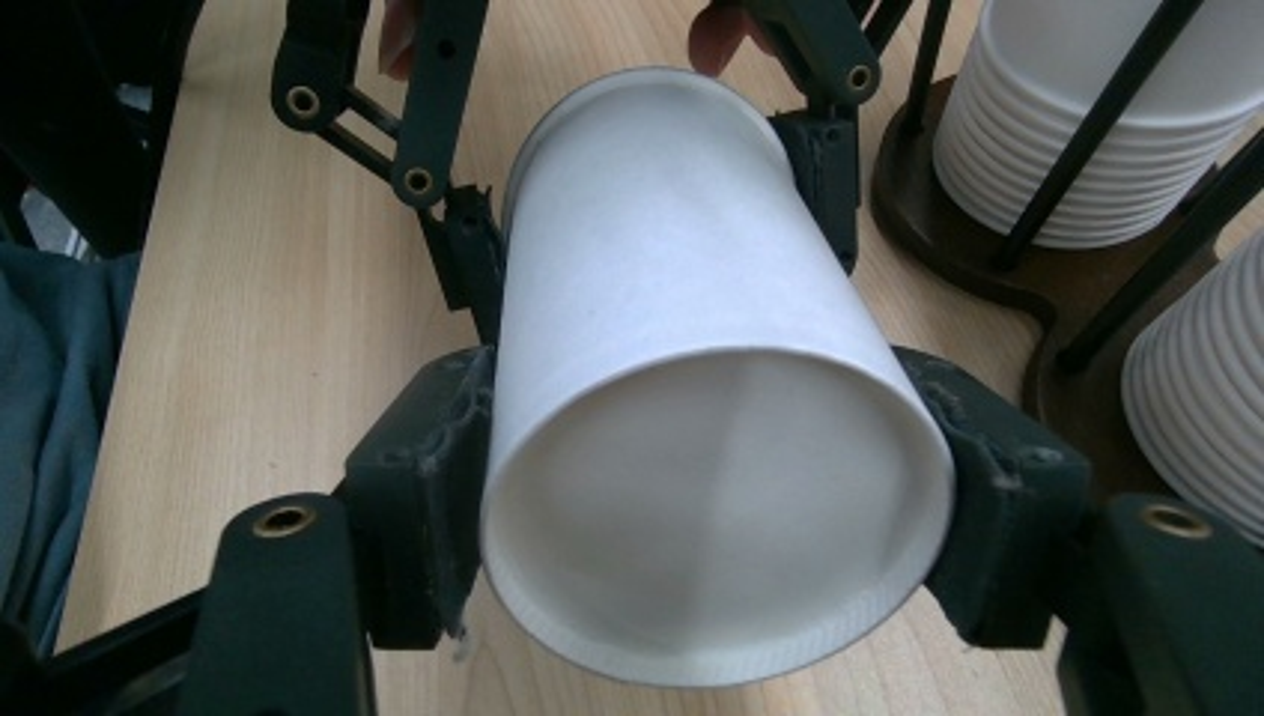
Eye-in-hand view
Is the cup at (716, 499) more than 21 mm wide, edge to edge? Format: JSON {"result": true}
